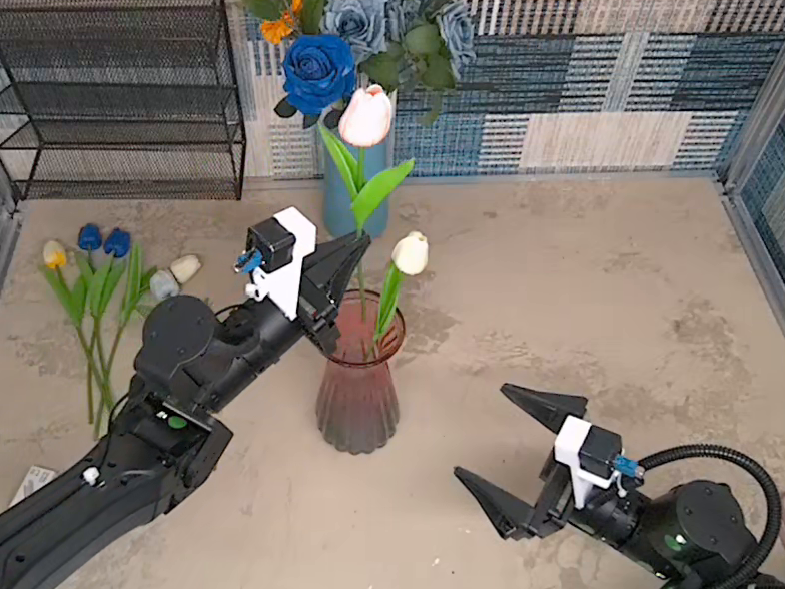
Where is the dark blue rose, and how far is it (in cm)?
(320, 70), 71.7 cm
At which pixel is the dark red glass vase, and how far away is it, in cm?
(356, 410), 99.9 cm
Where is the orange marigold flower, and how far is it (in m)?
(279, 31), 0.960 m
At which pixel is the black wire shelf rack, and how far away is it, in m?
(85, 86), 1.128 m
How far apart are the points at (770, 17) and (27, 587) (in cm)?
113.8
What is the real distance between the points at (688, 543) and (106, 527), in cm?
44.9
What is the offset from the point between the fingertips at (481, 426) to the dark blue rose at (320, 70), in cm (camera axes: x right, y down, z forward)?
-15.3, -33.8, -1.0
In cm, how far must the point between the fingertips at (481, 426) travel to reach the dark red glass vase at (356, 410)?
29.7
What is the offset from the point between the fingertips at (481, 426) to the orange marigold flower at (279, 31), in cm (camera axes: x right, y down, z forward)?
-21.2, -44.6, 23.2
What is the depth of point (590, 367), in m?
1.024
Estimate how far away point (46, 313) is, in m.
1.076
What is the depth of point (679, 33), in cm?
109.5
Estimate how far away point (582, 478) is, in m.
0.636
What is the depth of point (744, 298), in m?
1.102
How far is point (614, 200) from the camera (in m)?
1.227
